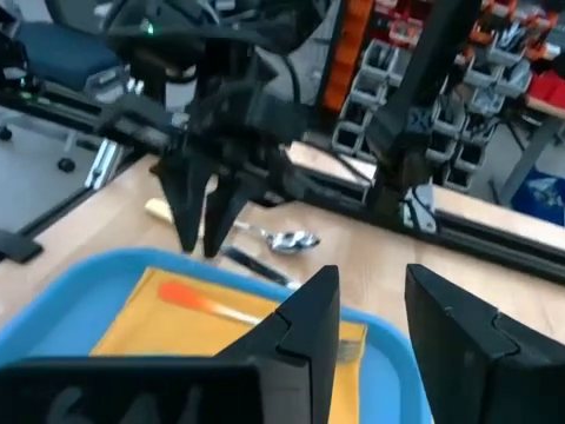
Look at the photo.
Calculate the gripper-frame translation, excluding approach, that aligns the gripper with the yellow cloth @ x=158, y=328. Tell me briefly. -> Just 17.1 cm left and 16.2 cm down.
How far does the metal utensil @ x=293, y=242 sit from the gripper fingertips? Tell me briefly. -> Around 36.7 cm, I'd say.
How far ahead along the tool axis is the yellow cloth from the TCP? Tell me briefly. -> Roughly 18.9 cm.
